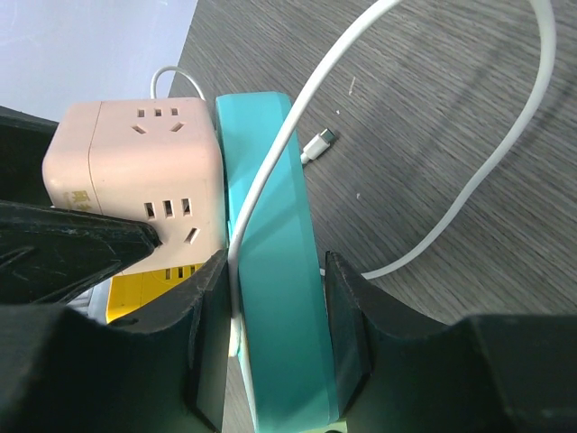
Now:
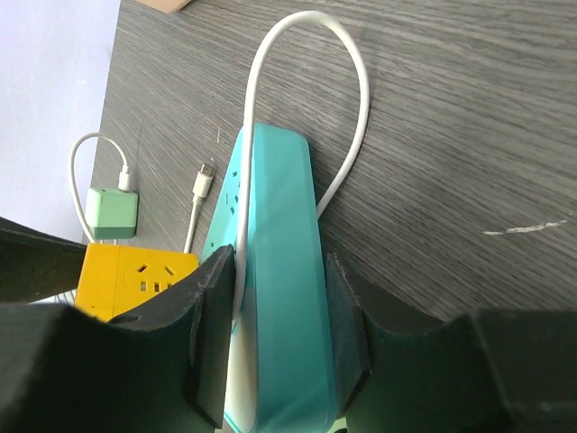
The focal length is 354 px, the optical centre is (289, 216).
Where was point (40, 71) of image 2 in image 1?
out of view
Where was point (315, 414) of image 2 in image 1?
moved
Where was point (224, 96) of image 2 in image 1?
[368, 42]
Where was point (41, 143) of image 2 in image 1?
[114, 66]
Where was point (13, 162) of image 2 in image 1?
[85, 83]
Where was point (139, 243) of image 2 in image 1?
hidden
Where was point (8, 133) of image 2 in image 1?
[84, 50]
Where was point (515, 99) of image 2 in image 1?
out of view
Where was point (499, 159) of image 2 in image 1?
out of view
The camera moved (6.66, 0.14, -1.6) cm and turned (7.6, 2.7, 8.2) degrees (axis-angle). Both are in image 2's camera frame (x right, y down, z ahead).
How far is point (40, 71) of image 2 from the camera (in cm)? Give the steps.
In image 1: out of view, so can't triangulate
Depth ≈ 41.3 cm
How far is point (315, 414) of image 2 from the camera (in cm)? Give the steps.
In image 1: it moved, so can't triangulate
Depth ≈ 11.1 cm
